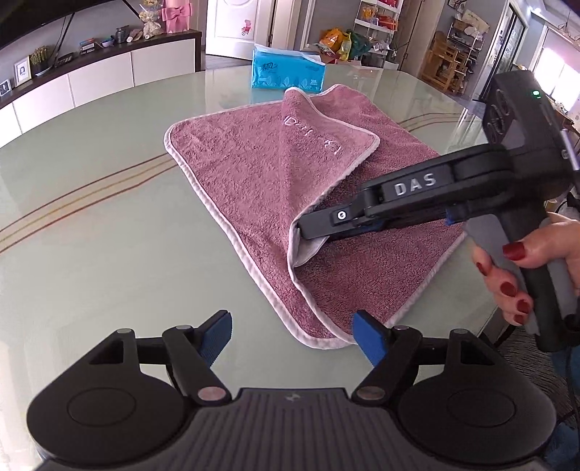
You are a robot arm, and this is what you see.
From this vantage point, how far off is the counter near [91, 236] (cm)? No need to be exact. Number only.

23

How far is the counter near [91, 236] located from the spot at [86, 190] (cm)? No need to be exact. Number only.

8

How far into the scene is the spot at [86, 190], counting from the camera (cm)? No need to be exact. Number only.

26

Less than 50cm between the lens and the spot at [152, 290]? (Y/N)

Y.

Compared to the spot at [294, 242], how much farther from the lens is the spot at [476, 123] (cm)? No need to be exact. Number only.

46

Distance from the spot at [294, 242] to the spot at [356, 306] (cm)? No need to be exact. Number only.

7

